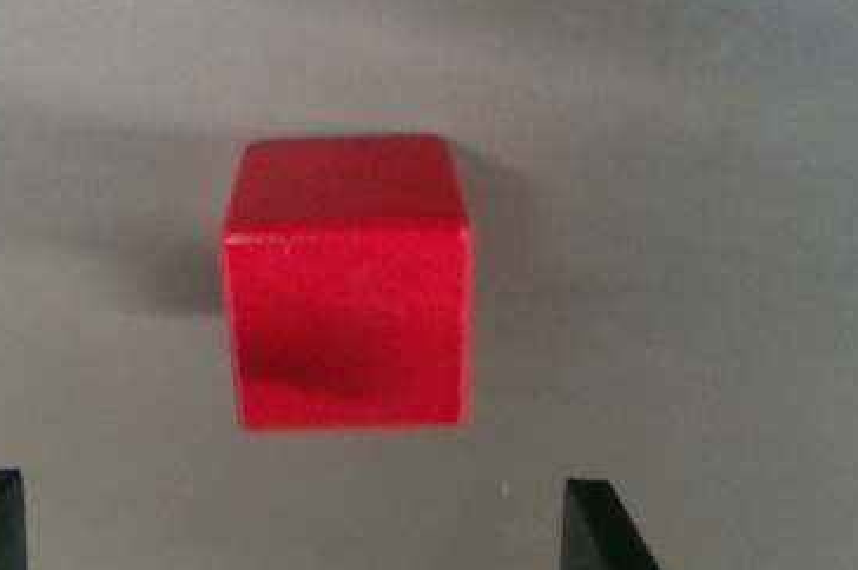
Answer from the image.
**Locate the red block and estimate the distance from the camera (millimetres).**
column 347, row 286, 184 mm

